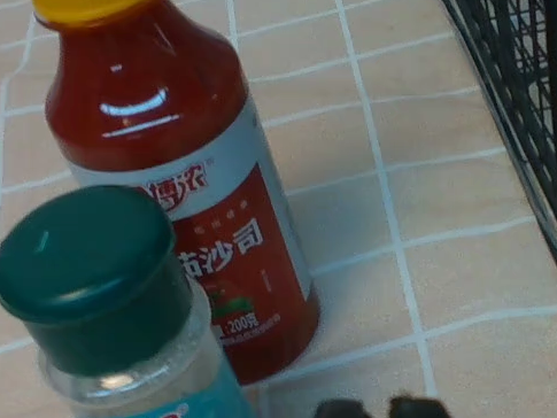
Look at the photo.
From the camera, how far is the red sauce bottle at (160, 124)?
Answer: ~24.2cm
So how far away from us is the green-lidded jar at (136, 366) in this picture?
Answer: ~21.0cm
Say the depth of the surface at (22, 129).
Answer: ~42.2cm
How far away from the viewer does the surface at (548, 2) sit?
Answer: ~21.6cm
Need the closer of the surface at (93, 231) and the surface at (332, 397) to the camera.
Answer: The surface at (93, 231)
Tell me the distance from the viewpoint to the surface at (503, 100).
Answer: ~32.2cm
